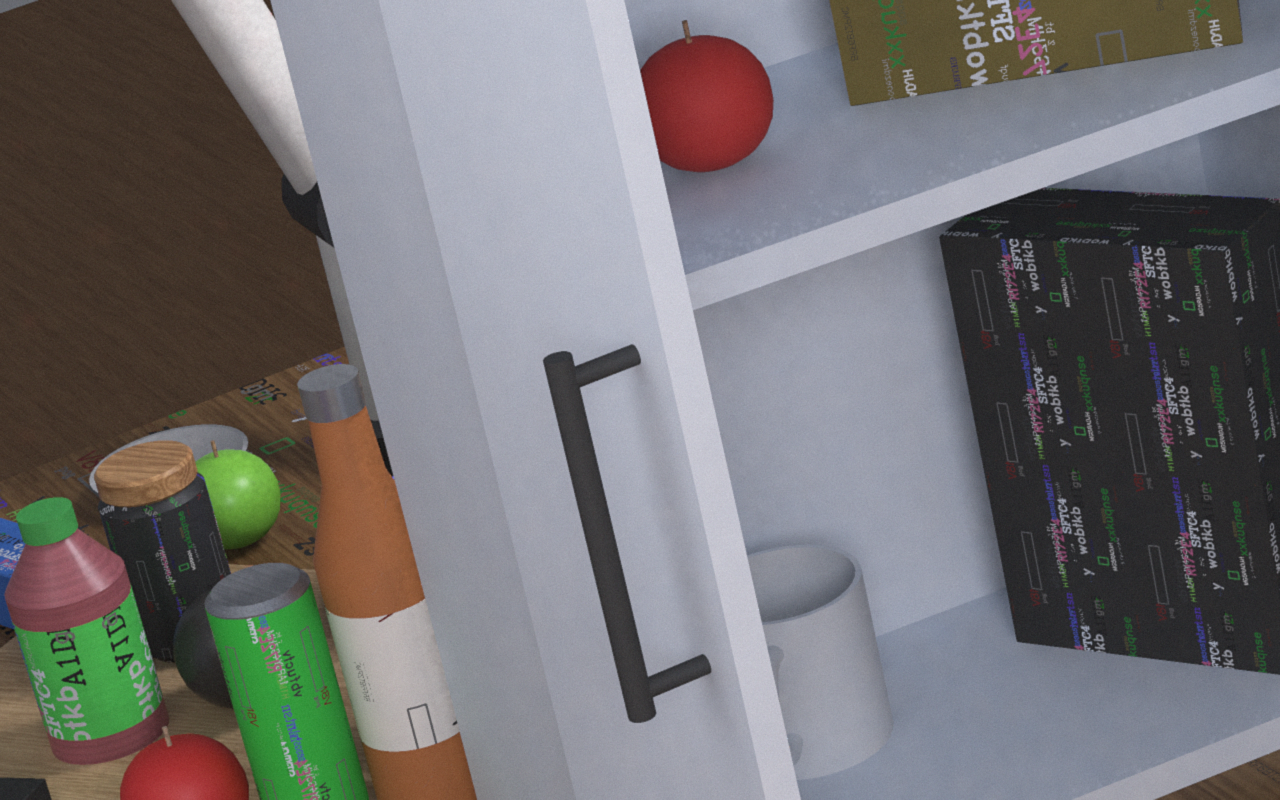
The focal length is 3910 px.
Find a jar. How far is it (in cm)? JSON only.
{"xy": [161, 533], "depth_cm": 213.3}
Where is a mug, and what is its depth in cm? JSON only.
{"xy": [822, 656], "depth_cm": 185.3}
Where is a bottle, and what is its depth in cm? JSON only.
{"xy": [82, 640], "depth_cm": 205.1}
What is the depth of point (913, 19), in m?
1.777
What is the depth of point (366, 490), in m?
1.893
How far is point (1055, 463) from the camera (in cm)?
189.2
